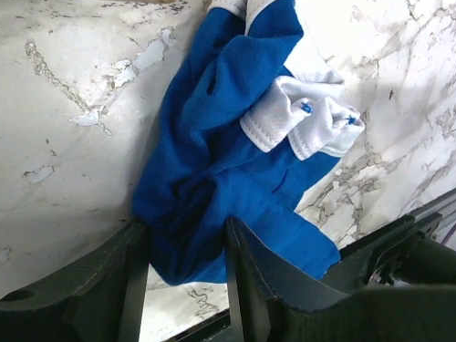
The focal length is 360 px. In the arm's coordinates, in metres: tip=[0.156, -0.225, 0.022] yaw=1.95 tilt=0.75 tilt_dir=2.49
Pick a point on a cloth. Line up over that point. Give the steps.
Cloth: at (256, 125)
Spot straight below the gripper: (185, 227)
Gap right in the picture ≈ 0.017 m
Gap up in the picture ≈ 0.046 m
Picture right, in the arm's axes = (cos(yaw), sin(yaw)) = (cos(1.95), sin(1.95)) = (-0.370, 0.929)
Picture up, in the arm's axes = (-sin(yaw), cos(yaw)) = (-0.929, -0.370)
Move = gap right × picture right + gap up × picture up = 0.017 × (-0.370, 0.929) + 0.046 × (-0.929, -0.370) = (-0.049, -0.001) m
Goal = tip + move = (0.156, -0.225) + (-0.049, -0.001) = (0.107, -0.226) m
Length of the move = √((-0.049)² + (-0.001)²) = 0.049 m
Lined up before the move (within 0.02 m)? 0.049 ≥ 0.02, so no
